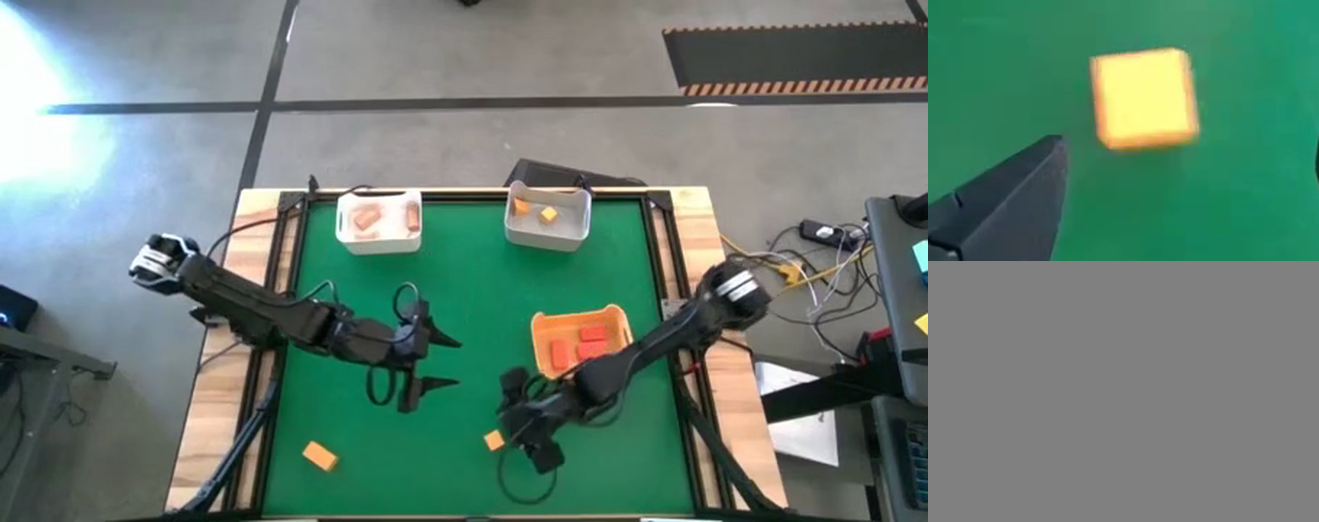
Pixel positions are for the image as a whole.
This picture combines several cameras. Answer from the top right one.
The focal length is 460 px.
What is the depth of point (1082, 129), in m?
0.18
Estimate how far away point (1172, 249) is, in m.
0.17
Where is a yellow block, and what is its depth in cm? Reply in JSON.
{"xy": [1145, 96], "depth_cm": 15.2}
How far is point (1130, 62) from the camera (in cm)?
15.4
